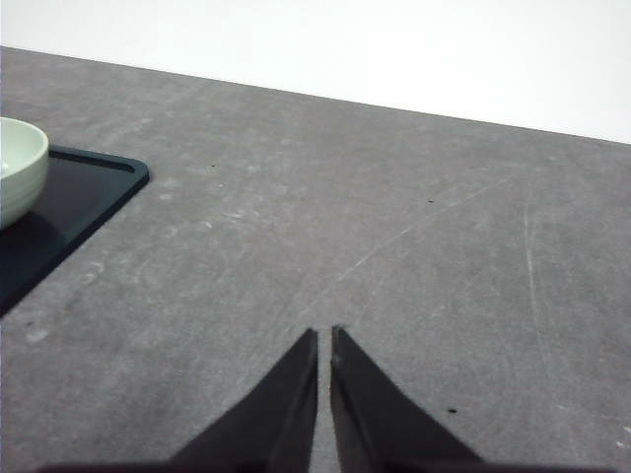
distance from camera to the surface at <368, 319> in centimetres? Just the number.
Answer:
30.0
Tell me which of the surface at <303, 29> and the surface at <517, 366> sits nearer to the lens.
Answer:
surface at <517, 366>
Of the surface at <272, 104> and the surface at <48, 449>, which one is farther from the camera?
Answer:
surface at <272, 104>
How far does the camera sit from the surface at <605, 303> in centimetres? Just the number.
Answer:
34.8
